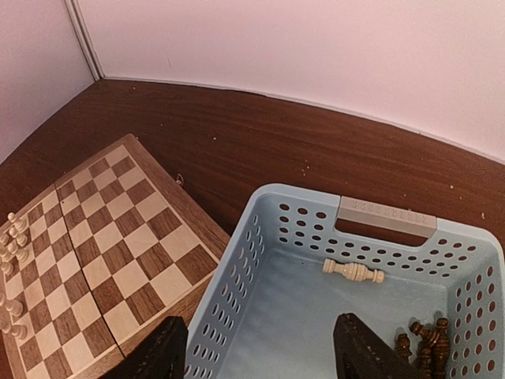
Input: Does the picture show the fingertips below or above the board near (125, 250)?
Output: Below.
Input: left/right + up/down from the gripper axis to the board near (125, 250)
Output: Left 13.4 centimeters / down 6.9 centimeters.
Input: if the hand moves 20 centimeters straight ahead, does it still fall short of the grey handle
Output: No.
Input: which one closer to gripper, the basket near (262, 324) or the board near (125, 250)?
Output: basket
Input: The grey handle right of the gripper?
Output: Yes.
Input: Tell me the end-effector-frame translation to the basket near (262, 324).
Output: Right 0.3 centimeters / down 10.6 centimeters / forward 8.4 centimeters.
